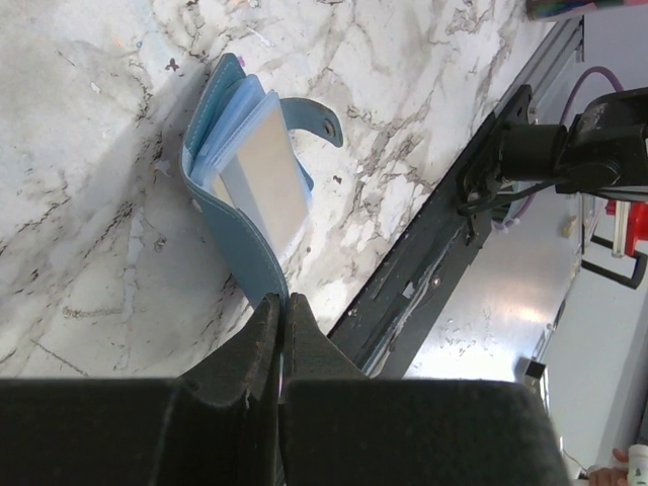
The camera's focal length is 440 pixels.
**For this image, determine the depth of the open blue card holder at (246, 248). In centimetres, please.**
About 17.0cm.

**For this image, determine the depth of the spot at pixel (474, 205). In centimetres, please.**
About 46.6cm.

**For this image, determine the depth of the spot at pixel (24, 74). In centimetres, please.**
About 15.6cm.

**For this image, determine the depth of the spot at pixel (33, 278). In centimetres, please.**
About 17.0cm.

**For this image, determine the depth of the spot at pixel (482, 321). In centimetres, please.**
About 57.4cm.

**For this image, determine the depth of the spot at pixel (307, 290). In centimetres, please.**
About 30.1cm.

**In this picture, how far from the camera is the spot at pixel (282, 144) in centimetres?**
About 22.1cm.

